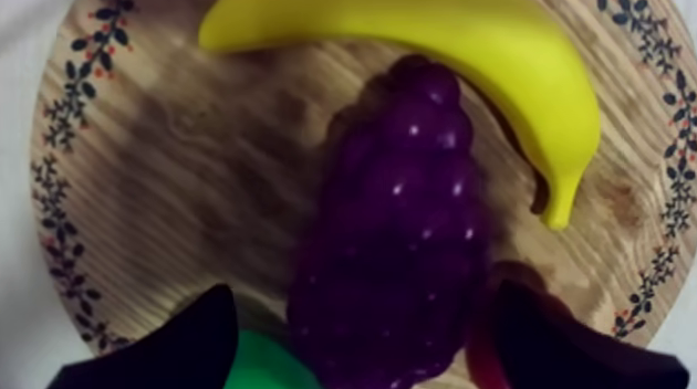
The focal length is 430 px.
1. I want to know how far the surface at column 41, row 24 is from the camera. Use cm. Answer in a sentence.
Its depth is about 14.5 centimetres.
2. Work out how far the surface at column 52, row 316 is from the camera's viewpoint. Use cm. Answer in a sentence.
I'd say 19.6 centimetres.
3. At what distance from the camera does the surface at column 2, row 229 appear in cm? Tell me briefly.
Somewhere near 17.8 centimetres.
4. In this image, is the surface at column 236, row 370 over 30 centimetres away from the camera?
No
